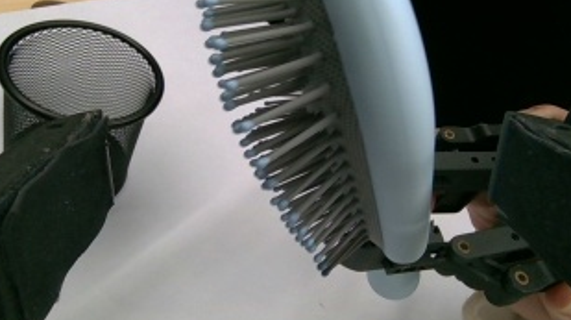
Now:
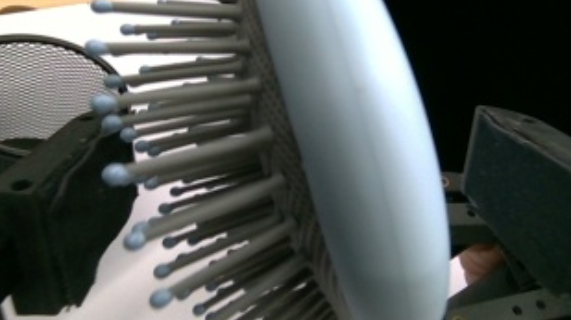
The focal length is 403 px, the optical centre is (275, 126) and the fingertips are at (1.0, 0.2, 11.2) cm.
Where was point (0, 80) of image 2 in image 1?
[47, 62]
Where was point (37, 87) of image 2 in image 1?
[77, 70]
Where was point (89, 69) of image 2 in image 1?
[125, 51]
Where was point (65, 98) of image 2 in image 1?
[101, 82]
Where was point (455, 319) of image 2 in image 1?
[460, 242]
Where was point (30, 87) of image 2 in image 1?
[71, 70]
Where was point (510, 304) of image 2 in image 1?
[510, 232]
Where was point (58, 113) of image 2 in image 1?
[94, 95]
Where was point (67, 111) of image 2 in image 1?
[103, 93]
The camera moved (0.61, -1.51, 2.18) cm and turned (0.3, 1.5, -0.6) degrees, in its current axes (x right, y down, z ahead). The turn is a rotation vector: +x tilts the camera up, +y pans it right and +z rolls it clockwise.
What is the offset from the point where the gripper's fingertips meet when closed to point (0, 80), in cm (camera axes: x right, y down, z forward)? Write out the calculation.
In image 1: (47, 62)
Lens distortion: small
Corrected for the turn = (47, 62) rotated by (-0.3, -1.5, 0.6) degrees = (34, 61)
Shift in x = 34 − 0 = 34 px
Pixels from centre = 34 − 275 = -241 px
Depth = (focal length × move right − pixels from centre × move ahead) ÷ shift = (403 × 0.61 − (-241) × 2.18) ÷ 34 = (245.83 − (-525.38)) ÷ 34 = 771.21 ÷ 34 = 22.7 cm
Right of the camera = (x − centre x) × depth ÷ focal length = (0 − 275) × 22.7 ÷ 403 = -15.5 cm
Down from the camera = (y − centre y) × depth ÷ focal length = (80 − 126) × 22.7 ÷ 403 = -2.6 cm
Offset = (right, down, depth) − fingertips = (-15.5, -2.6, 22.7) − (1.0, 0.2, 11.2) = (-16.5, -2.8, 11.5) cm
Is that point where the fingertips would close? no
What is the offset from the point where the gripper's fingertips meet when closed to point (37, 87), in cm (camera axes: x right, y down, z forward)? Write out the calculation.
In image 1: (77, 70)
Lens distortion: small
Corrected for the turn = (77, 70) rotated by (-0.3, -1.5, 0.6) degrees = (64, 69)
Shift in x = 64 − 37 = 27 px
Pixels from centre = 64 − 275 = -211 px
Depth = (focal length × move right − pixels from centre × move ahead) ÷ shift = (403 × 0.61 − (-211) × 2.18) ÷ 27 = (245.83 − (-459.98)) ÷ 27 = 705.81 ÷ 27 = 26.1 cm
Right of the camera = (x − centre x) × depth ÷ focal length = (37 − 275) × 26.1 ÷ 403 = -15.4 cm
Down from the camera = (y − centre y) × depth ÷ focal length = (87 − 126) × 26.1 ÷ 403 = -2.5 cm
Offset = (right, down, depth) − fingertips = (-15.4, -2.5, 26.1) − (1.0, 0.2, 11.2) = (-16.4, -2.7, 14.9) cm
Is that point where the fingertips would close? no
